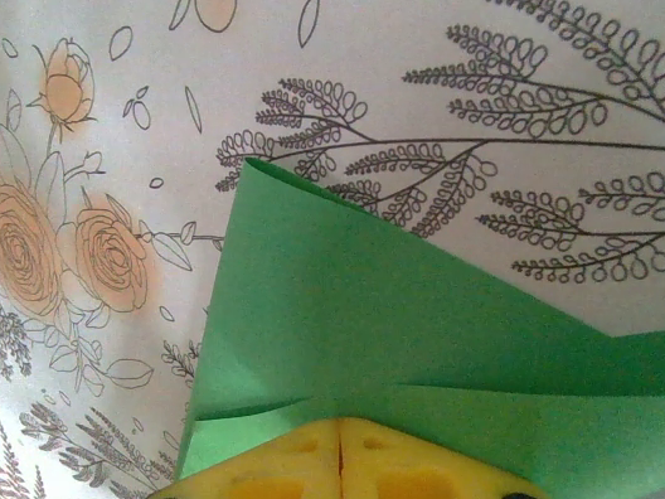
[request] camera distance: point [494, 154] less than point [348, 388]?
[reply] yes
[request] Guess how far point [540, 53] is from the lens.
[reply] 5.9 cm
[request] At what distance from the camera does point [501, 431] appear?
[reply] 7.2 cm
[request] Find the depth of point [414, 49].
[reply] 6.7 cm
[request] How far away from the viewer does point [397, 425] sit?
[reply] 8.3 cm
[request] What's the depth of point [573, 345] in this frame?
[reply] 6.6 cm
